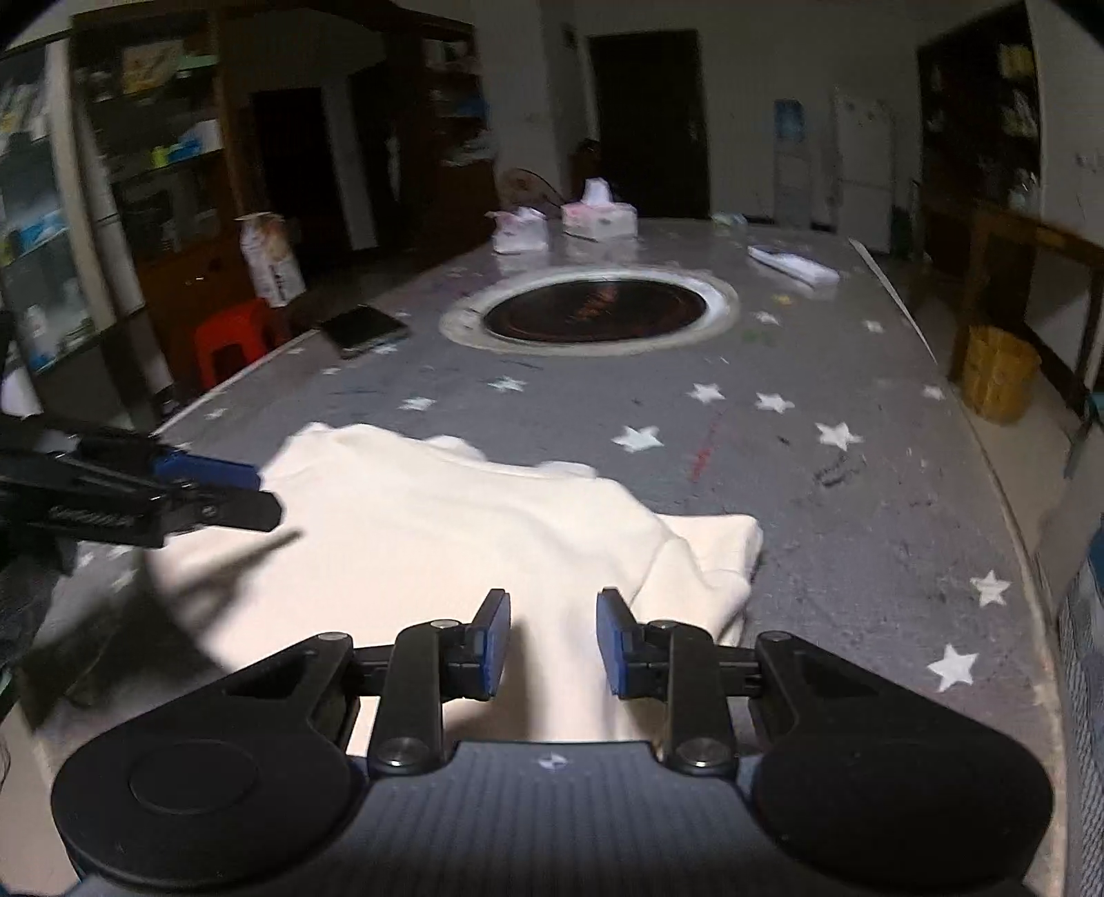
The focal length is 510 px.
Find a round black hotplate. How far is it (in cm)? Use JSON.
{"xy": [577, 310], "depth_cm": 50.0}
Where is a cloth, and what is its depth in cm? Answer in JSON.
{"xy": [397, 530], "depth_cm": 21.1}
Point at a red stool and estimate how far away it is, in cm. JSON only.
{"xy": [250, 328], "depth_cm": 167.6}
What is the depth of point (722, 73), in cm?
333.4
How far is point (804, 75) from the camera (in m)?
3.032
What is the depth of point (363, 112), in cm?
366.7
